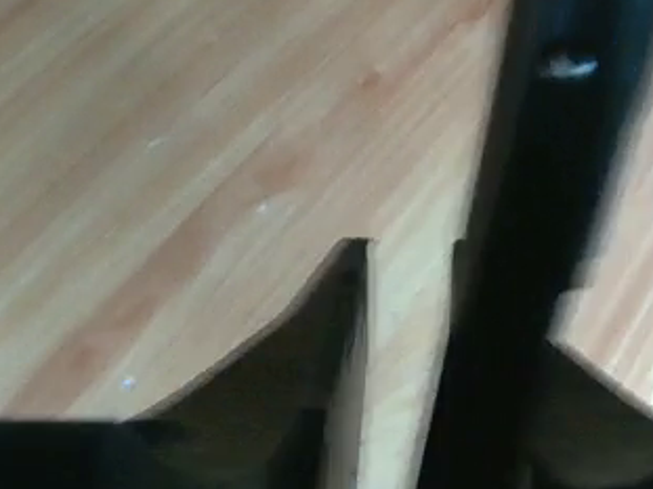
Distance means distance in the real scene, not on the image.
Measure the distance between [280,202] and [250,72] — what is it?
1.80 inches

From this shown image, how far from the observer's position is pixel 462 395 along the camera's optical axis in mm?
89

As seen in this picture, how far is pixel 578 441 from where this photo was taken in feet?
0.243

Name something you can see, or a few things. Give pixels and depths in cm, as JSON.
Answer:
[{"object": "shaft", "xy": [559, 61], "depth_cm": 6.8}]

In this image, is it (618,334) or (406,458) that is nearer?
(406,458)

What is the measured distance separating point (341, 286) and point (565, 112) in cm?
5.8

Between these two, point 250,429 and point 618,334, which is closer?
point 250,429

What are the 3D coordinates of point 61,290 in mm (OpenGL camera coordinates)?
(-77, -13, -278)

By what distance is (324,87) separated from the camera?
12.55 inches

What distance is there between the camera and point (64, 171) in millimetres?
282

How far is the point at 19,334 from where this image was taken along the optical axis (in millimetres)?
272

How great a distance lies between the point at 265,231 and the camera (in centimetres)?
30.4

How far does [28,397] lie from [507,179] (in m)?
0.224

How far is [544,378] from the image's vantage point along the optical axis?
9.0 centimetres

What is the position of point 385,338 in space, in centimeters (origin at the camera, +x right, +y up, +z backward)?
(2.1, -3.2, -31.4)

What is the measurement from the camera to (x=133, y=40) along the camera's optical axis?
0.295 meters

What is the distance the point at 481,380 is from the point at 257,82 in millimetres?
235

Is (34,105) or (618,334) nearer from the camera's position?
(34,105)
